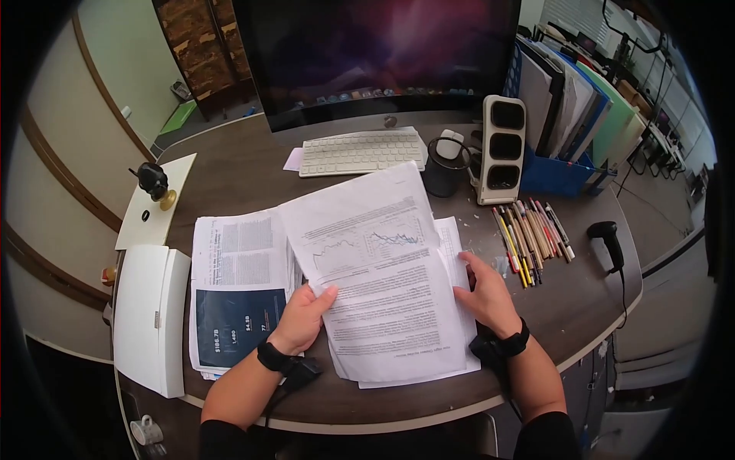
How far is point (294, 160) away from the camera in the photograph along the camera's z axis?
1.748 feet

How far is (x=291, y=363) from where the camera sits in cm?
28.9

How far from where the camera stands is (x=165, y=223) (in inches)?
18.67

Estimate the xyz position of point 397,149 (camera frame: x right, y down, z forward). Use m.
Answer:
(0.078, -0.171, 0.519)

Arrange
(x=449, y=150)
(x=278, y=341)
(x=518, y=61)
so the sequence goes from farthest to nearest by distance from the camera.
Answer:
(x=449, y=150) → (x=518, y=61) → (x=278, y=341)

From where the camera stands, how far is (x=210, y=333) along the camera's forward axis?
0.320 m

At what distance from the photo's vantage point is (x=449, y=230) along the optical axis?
17.00 inches

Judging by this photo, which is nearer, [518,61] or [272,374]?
[272,374]

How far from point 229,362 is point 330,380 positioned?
18.6cm

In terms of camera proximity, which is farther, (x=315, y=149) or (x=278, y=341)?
(x=315, y=149)

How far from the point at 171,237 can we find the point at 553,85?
0.886 metres

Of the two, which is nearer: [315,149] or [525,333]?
[525,333]

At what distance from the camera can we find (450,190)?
0.491 m

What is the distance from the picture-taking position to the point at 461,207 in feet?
1.544

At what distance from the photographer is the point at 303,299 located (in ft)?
1.067

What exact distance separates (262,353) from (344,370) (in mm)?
126

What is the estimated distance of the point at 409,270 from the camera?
1.028ft

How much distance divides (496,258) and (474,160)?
232mm

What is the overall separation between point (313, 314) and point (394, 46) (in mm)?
463

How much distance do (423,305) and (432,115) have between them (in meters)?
0.508

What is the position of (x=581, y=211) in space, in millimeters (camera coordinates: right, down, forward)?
(620, -35, 451)

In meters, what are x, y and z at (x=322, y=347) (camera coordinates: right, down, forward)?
(-0.067, 0.201, 0.341)

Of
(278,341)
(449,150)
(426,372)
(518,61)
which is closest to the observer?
(426,372)
